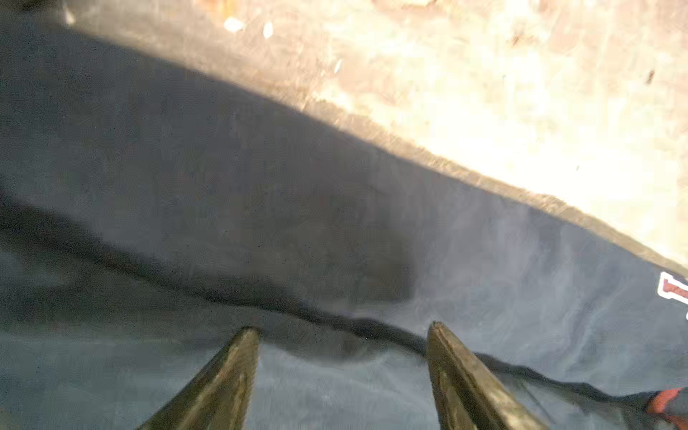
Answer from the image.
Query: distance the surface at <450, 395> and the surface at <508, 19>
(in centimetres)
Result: 17.9
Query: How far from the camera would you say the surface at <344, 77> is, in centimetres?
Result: 11.9
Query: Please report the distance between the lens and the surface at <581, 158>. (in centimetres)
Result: 15.4
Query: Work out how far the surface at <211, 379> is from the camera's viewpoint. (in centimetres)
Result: 6.7
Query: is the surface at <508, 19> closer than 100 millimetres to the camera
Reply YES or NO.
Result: NO
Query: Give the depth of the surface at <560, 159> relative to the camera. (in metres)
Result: 0.151
